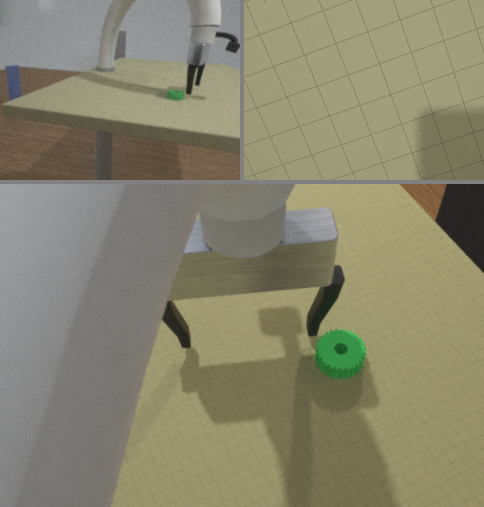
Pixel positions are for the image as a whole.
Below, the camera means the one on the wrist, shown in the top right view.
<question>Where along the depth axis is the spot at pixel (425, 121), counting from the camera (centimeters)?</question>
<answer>12.9</answer>
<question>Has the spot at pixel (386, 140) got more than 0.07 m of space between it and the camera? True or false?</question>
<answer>true</answer>
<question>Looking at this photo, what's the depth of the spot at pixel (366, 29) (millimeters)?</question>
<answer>123</answer>
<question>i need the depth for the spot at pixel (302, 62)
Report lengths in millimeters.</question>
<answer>126</answer>
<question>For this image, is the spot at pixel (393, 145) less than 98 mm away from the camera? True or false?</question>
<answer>false</answer>
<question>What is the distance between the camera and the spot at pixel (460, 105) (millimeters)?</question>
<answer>127</answer>
